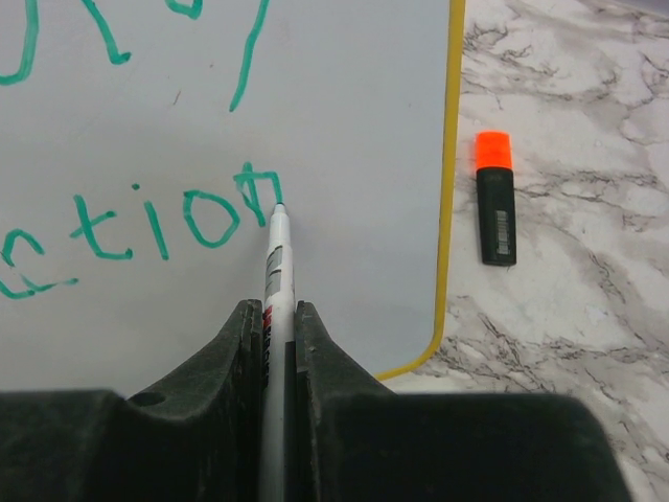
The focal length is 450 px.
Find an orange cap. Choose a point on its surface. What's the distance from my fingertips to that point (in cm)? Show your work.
Where the fingertips would meet: pixel (282, 311), depth ≈ 14.9 cm
Orange cap: pixel (493, 152), depth ≈ 34.3 cm
Forward = object depth - fingertip depth = 34.3 - 14.9 = 19.4 cm
Right of the fingertips ≈ 15.4 cm
Down from the fingertips ≈ -9.7 cm
Distance = sqrt(forward^2 + right^2 + down^2) = sqrt(19.4^2 + 15.4^2 + (-9.7)^2) = 26.6 cm
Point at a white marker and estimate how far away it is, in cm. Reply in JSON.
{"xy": [275, 256], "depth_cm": 16.4}
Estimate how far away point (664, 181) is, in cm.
36.2
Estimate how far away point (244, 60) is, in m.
0.157
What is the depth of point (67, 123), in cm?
15.4
